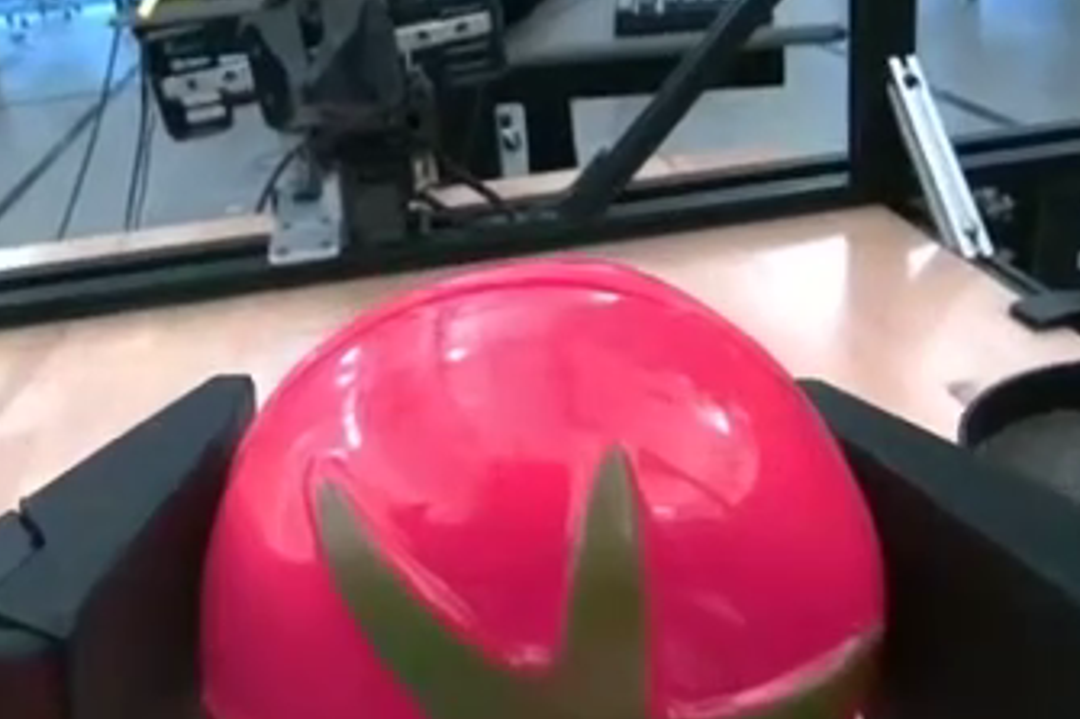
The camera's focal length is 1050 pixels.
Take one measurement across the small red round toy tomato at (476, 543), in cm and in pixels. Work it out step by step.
Physical span ≈ 4.8 cm
Opposite edges: (214, 543), (875, 543)
Apparent span = 875 - 214 = 661 px
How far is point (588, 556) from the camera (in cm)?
6.4
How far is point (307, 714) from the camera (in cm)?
6.7
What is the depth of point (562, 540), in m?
0.065
